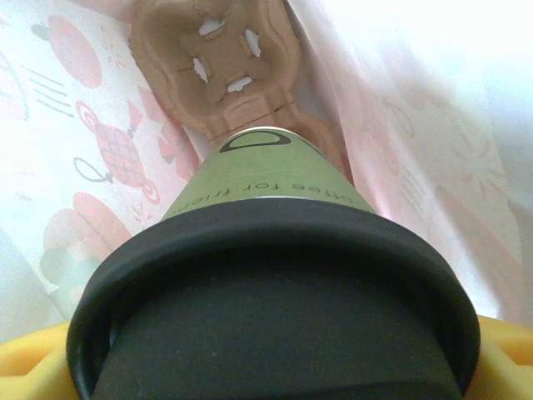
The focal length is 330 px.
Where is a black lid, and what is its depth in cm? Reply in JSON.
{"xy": [275, 317], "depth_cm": 4.9}
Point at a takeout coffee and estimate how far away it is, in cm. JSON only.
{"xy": [266, 192], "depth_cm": 6.6}
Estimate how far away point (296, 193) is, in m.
0.07
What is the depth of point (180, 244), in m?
0.05
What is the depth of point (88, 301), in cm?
5.7
